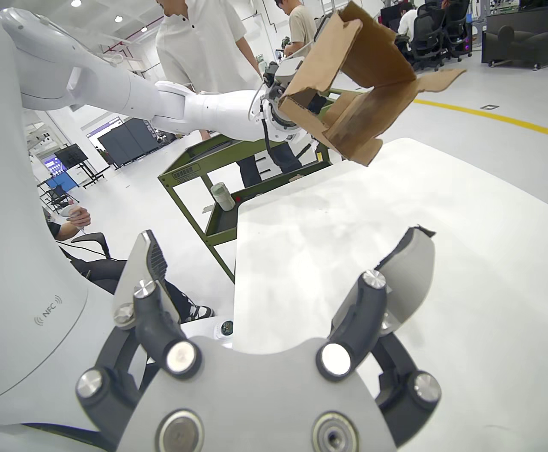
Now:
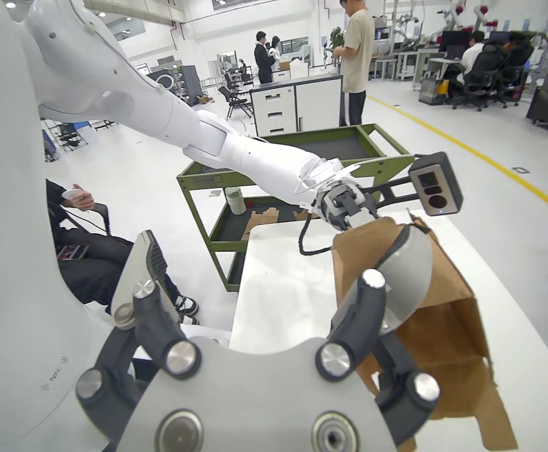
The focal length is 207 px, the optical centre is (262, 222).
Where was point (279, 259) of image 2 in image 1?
[269, 219]
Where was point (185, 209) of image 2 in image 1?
[183, 231]
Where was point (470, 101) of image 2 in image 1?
[425, 64]
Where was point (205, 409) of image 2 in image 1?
on the gripper
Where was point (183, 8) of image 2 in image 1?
[140, 58]
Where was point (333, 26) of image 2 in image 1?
[281, 37]
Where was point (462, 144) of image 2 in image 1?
[428, 102]
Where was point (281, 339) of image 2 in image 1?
[284, 277]
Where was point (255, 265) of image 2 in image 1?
[248, 231]
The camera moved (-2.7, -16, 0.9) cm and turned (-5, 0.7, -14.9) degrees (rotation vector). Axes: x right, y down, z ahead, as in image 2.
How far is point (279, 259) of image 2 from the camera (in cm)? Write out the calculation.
In image 1: (269, 219)
Lens distortion: small
With the camera's turn undone = (269, 219) rotated by (5, -0.7, 14.9) degrees = (269, 203)
Disparity in y = 203 - 259 = -56 px
Pixels from centre = 203 - 222 = -19 px
Depth = (focal length * move down - pixels from centre * move ahead) / disparity = (207 * (-16) - (-19) * 0.9) / (-56) = (-3312 - (-17.1)) / (-56) = -3294.9 / (-56) = 58.8 cm
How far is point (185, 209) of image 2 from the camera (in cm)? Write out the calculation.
In image 1: (183, 231)
Lens distortion: small
With the camera's turn undone = (183, 231) rotated by (5, -0.7, 14.9) degrees = (182, 192)
Disparity in y = 192 - 209 = -17 px
Pixels from centre = 192 - 222 = -30 px
Depth = (focal length * move down - pixels from centre * move ahead) / disparity = (207 * (-16) - (-30) * 0.9) / (-17) = (-3312 - (-27)) / (-17) = -3285 / (-17) = 193.2 cm
